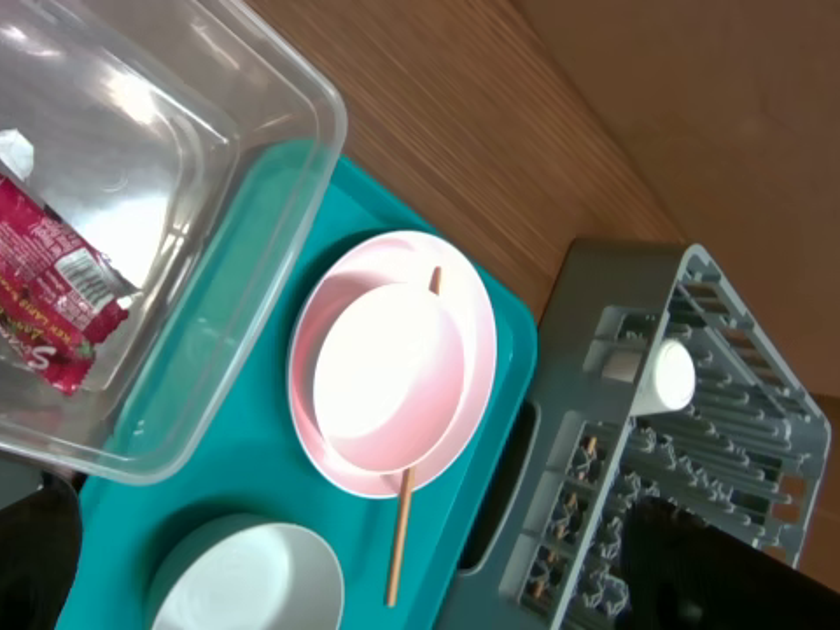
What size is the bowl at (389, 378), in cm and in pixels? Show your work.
Real size ≈ 12.6 cm
Edges: (389, 286), (389, 471)
Apparent size = 471 − 286 = 185 px
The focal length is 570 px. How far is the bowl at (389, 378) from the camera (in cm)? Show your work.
Depth = focal length × real size ÷ apparent size = 570 × 12.6 ÷ 185 = 38.8 cm
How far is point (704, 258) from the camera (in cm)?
47.0
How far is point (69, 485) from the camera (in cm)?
29.6
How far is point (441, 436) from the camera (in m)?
0.393
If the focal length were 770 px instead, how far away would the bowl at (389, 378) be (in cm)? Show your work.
Depth = focal length × real size ÷ apparent size = 770 × 12.6 ÷ 185 = 52.4 cm
